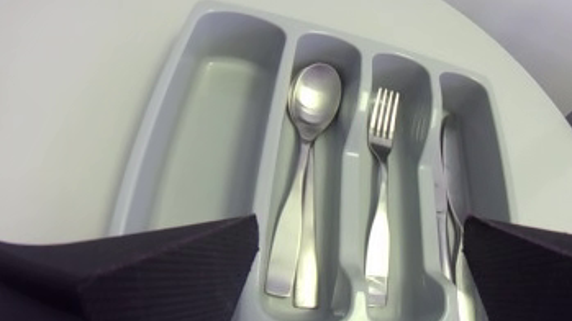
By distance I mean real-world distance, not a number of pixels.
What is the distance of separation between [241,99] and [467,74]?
0.690 feet

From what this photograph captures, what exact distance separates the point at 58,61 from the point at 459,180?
0.398 metres

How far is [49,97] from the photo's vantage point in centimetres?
28.4

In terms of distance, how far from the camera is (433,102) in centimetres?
29.1

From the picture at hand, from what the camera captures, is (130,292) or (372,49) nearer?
(130,292)

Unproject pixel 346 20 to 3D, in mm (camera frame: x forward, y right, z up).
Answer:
(405, 66, 161)

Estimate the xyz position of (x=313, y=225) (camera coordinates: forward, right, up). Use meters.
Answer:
(0.272, 0.020, -0.048)

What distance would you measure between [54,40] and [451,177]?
0.413m

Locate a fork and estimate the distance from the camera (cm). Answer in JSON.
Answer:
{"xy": [382, 115], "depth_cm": 32.9}

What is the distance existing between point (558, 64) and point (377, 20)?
45.7 cm

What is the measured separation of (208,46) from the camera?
314 mm

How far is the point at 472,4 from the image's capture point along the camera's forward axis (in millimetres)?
533

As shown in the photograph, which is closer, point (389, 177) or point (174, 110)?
point (174, 110)

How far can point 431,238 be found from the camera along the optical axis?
0.263m

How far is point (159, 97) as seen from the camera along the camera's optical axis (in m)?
0.242

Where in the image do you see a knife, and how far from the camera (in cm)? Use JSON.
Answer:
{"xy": [451, 180], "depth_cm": 31.4}

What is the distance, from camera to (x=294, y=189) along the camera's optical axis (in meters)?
0.279

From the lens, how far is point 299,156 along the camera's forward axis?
0.298m

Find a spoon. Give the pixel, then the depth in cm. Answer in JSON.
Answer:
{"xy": [312, 99], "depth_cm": 31.0}
